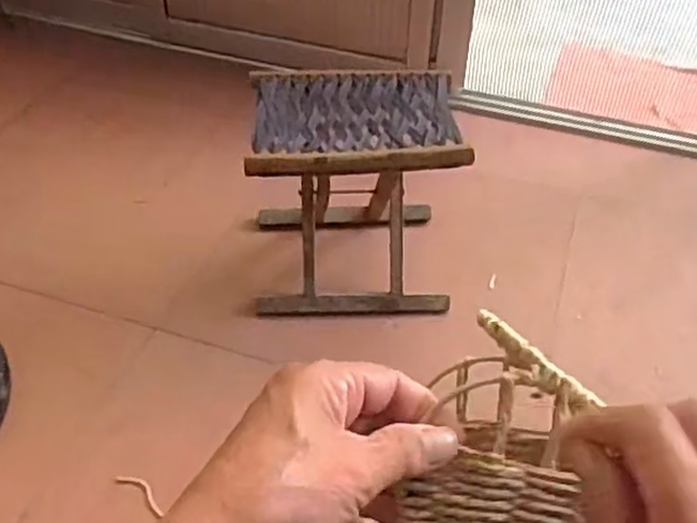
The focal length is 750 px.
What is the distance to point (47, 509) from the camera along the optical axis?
998 mm

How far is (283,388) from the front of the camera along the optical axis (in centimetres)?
33.5

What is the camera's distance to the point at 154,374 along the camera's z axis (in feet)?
3.698

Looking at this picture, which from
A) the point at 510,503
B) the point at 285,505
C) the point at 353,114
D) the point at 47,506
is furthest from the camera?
the point at 353,114

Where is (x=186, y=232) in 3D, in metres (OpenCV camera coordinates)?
(-0.294, -0.052, 1.368)

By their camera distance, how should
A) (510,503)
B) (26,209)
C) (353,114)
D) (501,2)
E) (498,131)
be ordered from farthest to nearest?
(501,2), (498,131), (26,209), (353,114), (510,503)

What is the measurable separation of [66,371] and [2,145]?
25.91 inches

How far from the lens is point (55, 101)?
1652 millimetres

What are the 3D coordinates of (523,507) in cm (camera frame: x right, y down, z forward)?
(8.5, 12.0, 36.6)

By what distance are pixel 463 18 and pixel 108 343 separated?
948mm

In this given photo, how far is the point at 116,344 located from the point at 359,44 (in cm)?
85.6

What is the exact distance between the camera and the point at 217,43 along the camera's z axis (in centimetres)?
174.3

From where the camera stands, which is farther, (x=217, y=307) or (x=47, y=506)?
(x=217, y=307)

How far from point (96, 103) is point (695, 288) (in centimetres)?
126.9

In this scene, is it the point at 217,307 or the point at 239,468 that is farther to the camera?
the point at 217,307

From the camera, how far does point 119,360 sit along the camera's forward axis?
1.136 metres

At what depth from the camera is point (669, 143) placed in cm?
149.9

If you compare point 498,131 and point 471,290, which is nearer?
point 471,290

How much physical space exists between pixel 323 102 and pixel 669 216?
700mm

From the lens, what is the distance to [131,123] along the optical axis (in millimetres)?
1632

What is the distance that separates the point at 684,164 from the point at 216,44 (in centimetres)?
104.8

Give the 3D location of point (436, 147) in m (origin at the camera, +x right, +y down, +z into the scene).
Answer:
(0.120, -0.157, 1.031)

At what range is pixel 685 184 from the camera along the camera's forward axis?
143.1 cm
